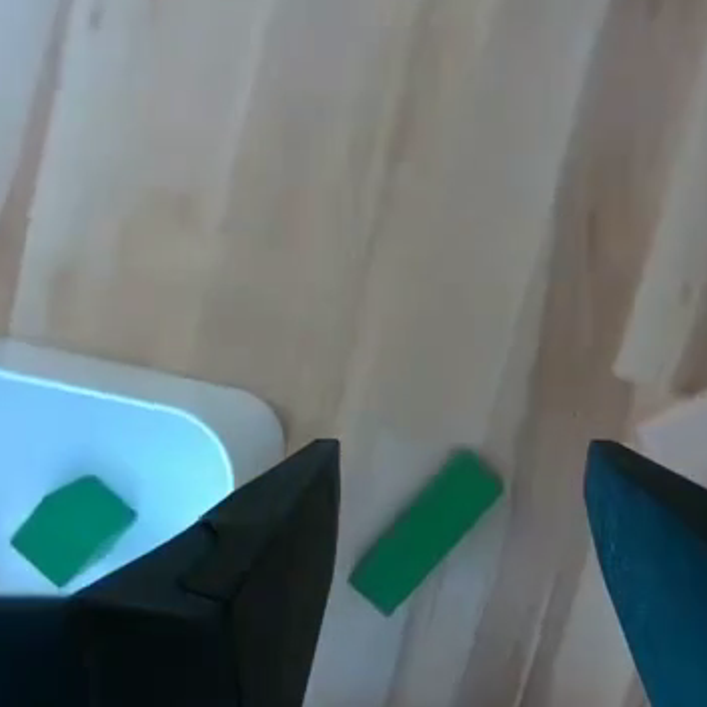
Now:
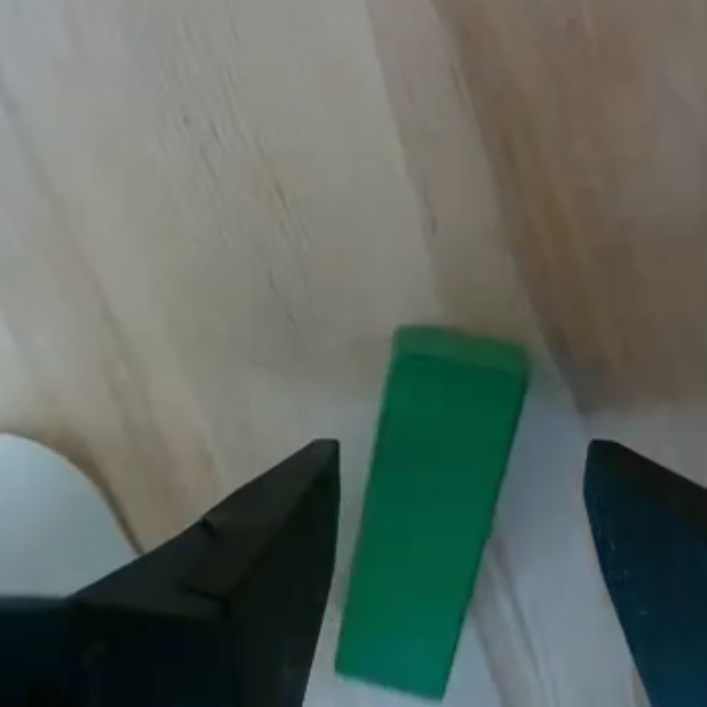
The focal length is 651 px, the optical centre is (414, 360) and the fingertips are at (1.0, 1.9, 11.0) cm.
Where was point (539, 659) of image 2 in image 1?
[432, 627]
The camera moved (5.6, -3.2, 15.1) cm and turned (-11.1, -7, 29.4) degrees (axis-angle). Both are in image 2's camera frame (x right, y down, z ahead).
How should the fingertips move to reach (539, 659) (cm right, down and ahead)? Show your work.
Same point in image 1: (432, 627)
Lens distortion: small
Corrected for the turn = (432, 627) rotated by (11.1, 7, -29.4) degrees = (600, 437)
Disparity in y = 437 - 659 = -222 px
Pixels from centre = 437 - 360 = 77 px
Depth = (focal length * move down - pixels from centre * move ahead) / disparity = (651 * (-3.2) - 77 * 15.1) / (-222) = (-2083.2 - 1162.7) / (-222) = -3245.9 / (-222) = 14.6 cm
Right of the camera = (x - centre x) * depth / focal length = (539 - 414) * 14.6 / 651 = 2.8 cm
Down from the camera = (y - centre y) * depth / focal length = (659 - 360) * 14.6 / 651 = 6.7 cm
Offset = (right, down, depth) - fingertips = (2.8, 6.7, 14.6) - (1.0, 1.9, 11.0) = (1.8, 4.8, 3.6) cm
Between the fingers? no
